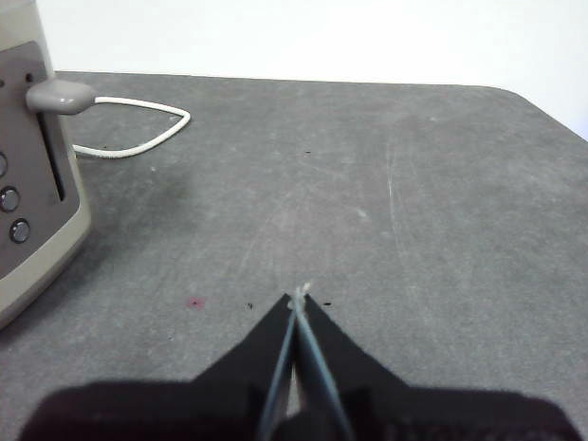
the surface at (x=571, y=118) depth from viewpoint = 763 mm.
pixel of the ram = Not found.
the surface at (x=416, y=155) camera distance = 504 mm.
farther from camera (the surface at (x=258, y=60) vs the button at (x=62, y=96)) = The surface at (x=258, y=60).
